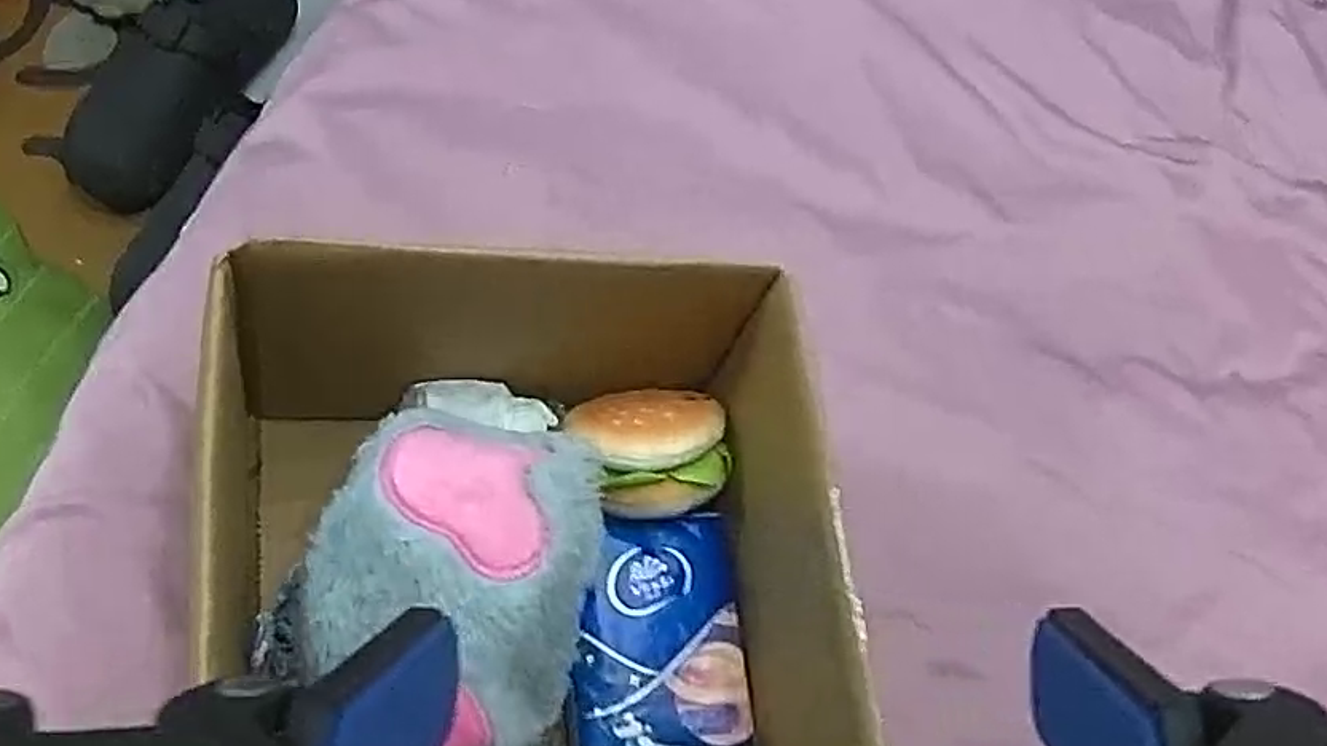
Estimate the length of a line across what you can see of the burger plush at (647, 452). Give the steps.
True span ≈ 3.7 cm
Edge pixels: (641, 389), (653, 516)
Span in pixels = √((653 - 641)² + (516 - 389)²) = 128 px
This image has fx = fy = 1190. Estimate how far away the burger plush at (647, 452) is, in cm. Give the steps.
Distance = focal length · true span / span in pixels = 1190 · 3.7 / 128 = 34.4 cm
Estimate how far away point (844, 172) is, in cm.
47.5
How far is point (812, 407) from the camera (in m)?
0.303
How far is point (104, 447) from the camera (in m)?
0.327
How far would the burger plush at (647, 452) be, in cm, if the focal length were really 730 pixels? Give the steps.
Distance = focal length · true span / span in pixels = 730 · 3.7 / 128 = 21.1 cm
